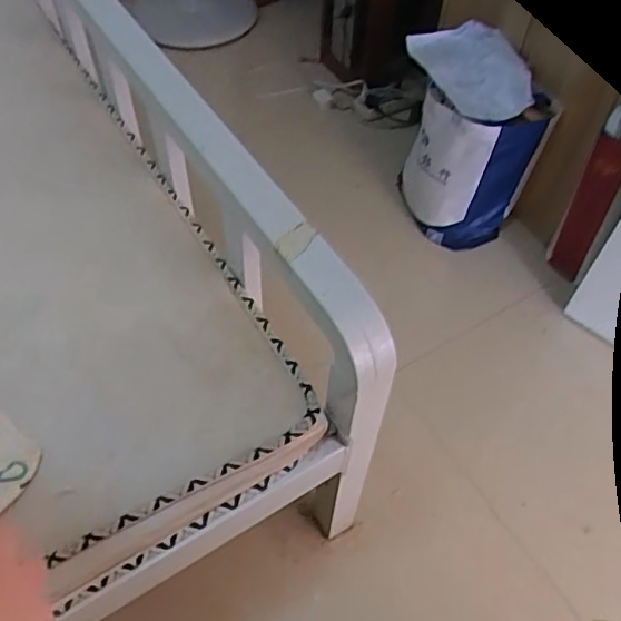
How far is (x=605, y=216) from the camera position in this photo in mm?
1246

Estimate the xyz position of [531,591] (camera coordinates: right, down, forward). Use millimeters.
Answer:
(357, 454, 1024)

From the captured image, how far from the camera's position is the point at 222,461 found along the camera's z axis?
70.0cm

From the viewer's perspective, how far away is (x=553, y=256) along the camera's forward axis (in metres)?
1.337

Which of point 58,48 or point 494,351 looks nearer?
point 58,48

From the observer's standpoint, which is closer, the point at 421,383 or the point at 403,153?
the point at 421,383

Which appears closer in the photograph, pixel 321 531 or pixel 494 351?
pixel 321 531

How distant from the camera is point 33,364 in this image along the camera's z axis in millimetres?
807

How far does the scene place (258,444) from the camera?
2.335 ft

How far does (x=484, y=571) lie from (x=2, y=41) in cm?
130.1

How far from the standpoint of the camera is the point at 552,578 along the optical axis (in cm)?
103.4

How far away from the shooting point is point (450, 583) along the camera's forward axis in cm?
102.9

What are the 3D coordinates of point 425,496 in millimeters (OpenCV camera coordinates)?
(201, 325, 1102)

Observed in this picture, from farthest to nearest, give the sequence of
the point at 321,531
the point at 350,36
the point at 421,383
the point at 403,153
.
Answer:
the point at 350,36, the point at 403,153, the point at 421,383, the point at 321,531

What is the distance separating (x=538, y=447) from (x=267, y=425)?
62.5cm

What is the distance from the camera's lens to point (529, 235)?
4.488ft

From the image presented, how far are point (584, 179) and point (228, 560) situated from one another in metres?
0.997

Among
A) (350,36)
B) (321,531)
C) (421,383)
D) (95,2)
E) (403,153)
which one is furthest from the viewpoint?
(350,36)

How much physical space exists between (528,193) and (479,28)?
363 mm

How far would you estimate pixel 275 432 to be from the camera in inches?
28.34

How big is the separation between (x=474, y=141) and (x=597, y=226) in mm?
328

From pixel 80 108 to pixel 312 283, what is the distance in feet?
2.337

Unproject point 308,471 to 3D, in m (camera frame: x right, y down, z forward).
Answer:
(-0.002, 0.188, 0.739)
